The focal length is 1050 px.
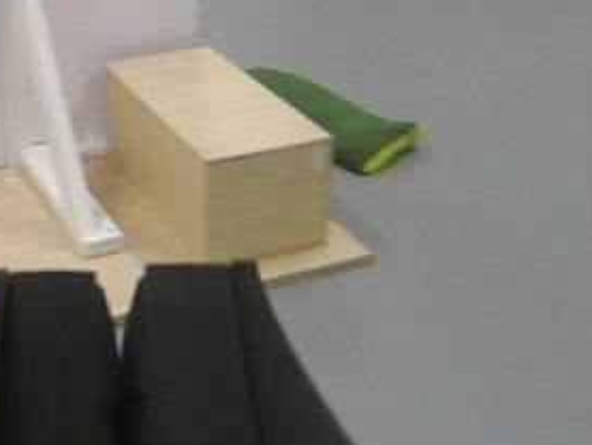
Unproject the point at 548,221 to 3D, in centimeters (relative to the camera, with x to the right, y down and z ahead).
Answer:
(43.8, -0.9, 200.2)

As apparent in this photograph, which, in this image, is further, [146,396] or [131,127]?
[131,127]

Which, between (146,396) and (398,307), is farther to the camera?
(398,307)

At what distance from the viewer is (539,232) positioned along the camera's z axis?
196.9 centimetres

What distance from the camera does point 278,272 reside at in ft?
5.774

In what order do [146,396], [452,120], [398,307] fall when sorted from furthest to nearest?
1. [452,120]
2. [398,307]
3. [146,396]

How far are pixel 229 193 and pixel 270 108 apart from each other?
8.61 inches

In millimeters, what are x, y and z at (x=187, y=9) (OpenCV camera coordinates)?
(-213, -425, 2096)

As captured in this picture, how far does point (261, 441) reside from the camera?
0.359 ft

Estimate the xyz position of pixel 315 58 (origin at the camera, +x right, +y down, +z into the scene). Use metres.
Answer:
(0.052, -0.410, 2.686)

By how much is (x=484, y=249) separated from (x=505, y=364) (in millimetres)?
317

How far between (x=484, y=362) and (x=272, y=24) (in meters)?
1.505

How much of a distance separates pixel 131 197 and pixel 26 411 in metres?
1.862

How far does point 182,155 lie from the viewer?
68.99 inches

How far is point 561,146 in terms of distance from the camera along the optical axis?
227.9 cm

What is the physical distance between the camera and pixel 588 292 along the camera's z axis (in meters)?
1.807

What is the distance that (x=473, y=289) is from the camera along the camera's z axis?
1794mm

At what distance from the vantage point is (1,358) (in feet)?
0.386

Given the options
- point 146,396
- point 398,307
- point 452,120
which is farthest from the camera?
point 452,120

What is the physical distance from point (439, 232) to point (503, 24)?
1.157 m

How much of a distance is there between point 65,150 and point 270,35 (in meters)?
1.166

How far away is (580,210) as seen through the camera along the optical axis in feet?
6.722

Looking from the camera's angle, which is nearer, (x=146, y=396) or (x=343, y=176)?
(x=146, y=396)
